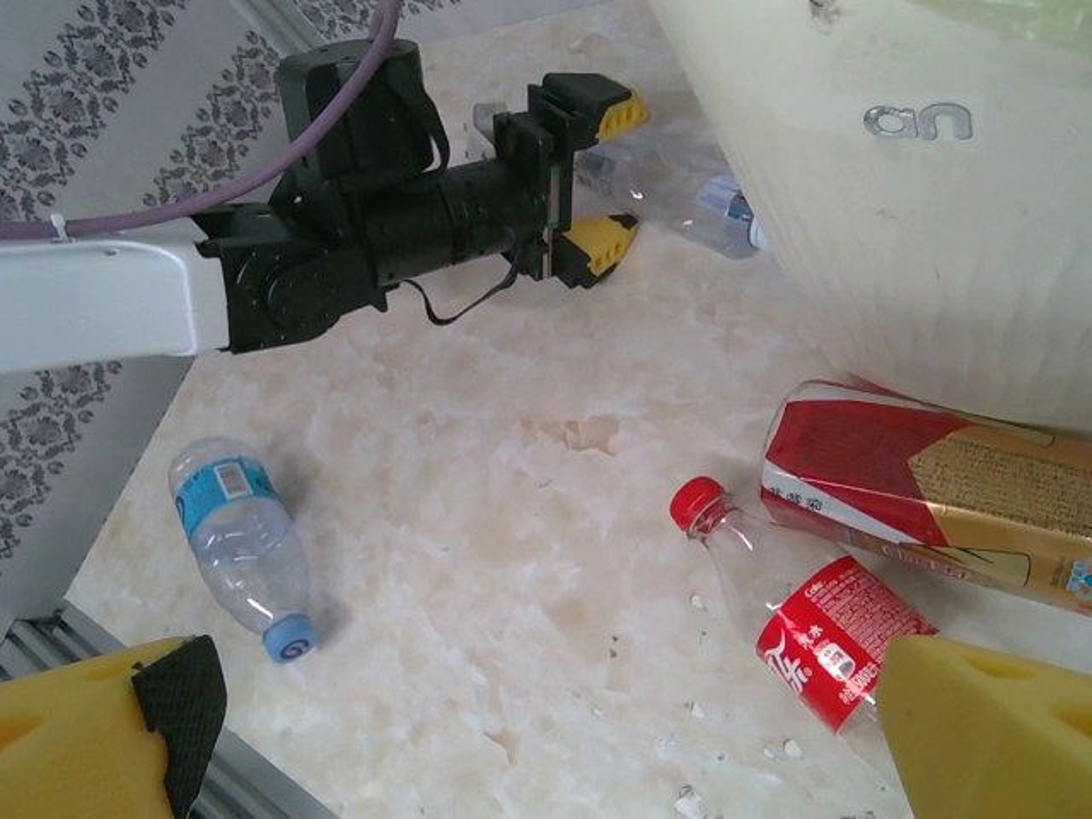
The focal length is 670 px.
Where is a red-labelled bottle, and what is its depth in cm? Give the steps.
Position in the image: (821, 618)
Endpoints: (764, 661), (857, 561)
Apparent size = √((857 - 764)² + (661 - 561)²) = 137 px
Actual size ≈ 5.9 cm
Depth = focal length · actual size / apparent size = 670 · 5.9 / 137 = 28.9 cm
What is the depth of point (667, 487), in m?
0.397
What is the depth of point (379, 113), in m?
0.322
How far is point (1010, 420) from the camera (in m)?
0.280
